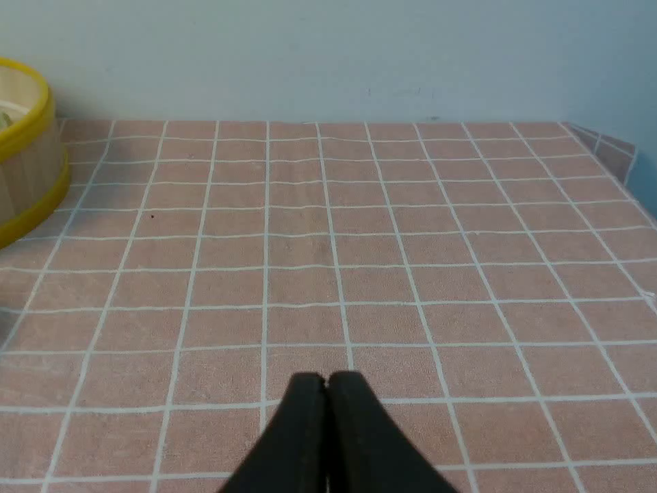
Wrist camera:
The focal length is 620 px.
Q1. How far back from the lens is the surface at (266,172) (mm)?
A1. 544 millimetres.

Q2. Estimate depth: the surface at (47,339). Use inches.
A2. 14.0 inches.

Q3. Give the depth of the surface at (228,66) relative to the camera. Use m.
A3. 0.601 metres.

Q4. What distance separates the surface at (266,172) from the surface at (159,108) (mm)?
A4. 158 millimetres.

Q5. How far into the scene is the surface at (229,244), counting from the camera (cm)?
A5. 44.8 centimetres.

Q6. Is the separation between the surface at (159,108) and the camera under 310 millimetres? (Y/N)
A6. N.

